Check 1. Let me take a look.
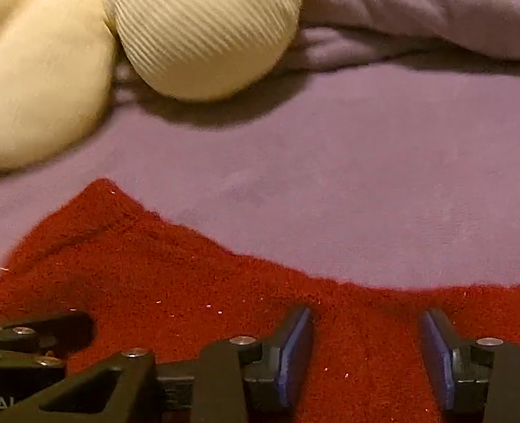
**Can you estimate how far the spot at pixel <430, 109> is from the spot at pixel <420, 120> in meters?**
about 0.016 m

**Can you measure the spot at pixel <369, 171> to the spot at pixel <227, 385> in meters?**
about 0.214 m

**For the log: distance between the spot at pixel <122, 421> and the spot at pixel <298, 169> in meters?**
about 0.238 m

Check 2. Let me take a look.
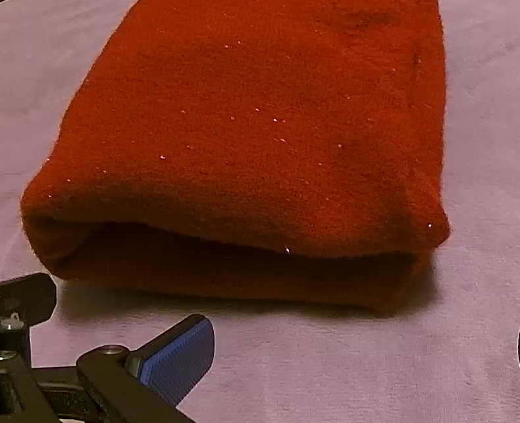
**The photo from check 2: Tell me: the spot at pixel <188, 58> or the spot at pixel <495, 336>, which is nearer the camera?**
the spot at pixel <495, 336>

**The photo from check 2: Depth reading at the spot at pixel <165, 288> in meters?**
about 0.255 m

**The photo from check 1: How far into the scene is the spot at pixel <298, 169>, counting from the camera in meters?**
about 0.297 m

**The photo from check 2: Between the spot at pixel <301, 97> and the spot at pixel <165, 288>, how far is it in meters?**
about 0.122 m

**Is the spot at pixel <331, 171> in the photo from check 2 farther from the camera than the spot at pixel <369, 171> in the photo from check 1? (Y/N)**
N

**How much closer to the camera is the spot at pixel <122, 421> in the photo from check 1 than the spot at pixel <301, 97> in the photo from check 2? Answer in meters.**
0.178 m

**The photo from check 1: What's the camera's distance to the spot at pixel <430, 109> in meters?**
about 0.314 m

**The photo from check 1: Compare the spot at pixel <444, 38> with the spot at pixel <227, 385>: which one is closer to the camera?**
the spot at pixel <227, 385>

